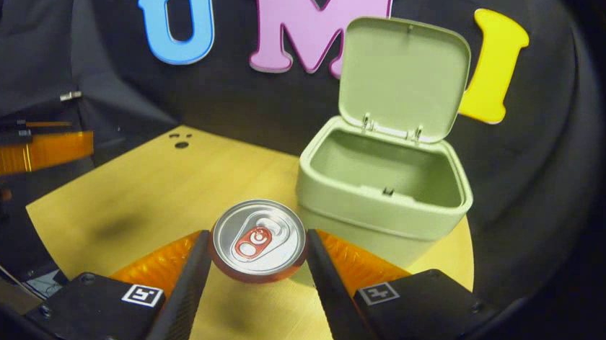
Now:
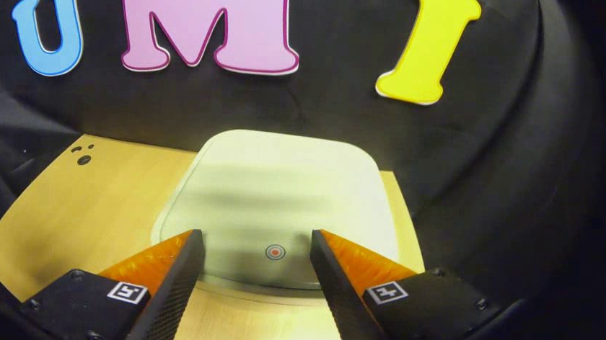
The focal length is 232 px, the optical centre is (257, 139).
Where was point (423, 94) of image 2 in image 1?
[490, 113]
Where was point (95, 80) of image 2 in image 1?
[213, 73]
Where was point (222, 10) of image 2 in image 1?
[339, 30]
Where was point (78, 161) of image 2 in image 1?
[175, 145]
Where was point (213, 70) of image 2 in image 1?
[326, 78]
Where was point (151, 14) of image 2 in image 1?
[282, 25]
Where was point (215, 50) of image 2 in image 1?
[330, 61]
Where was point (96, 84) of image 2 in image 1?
[214, 78]
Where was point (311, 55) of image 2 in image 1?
hidden
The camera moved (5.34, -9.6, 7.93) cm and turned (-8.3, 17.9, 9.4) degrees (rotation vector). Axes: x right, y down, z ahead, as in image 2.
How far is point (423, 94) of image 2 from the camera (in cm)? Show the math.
Same point in image 1: (490, 113)
Lens distortion: too large to triangulate
Estimated depth ≈ 37.1 cm
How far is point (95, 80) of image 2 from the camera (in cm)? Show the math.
Same point in image 1: (213, 73)
Lens distortion: too large to triangulate
Estimated depth ≈ 45.7 cm
